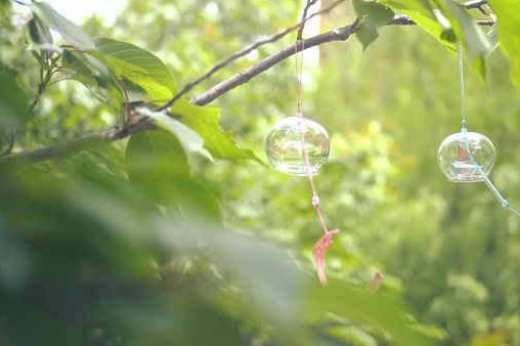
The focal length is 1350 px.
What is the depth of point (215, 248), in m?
0.923
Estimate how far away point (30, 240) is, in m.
0.891
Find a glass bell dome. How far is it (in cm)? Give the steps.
Location: (293, 148)
Edges: (266, 144), (329, 146)
Size in pixels = √((329 - 266)² + (146 - 144)²) = 63 px
True size ≈ 8.6 cm
Distance from the camera = focal length · true size / size in pixels = 1350 · 8.6 / 63 = 184.3 cm
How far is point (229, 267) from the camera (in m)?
0.918
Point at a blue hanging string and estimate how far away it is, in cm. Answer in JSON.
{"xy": [469, 155], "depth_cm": 204.6}
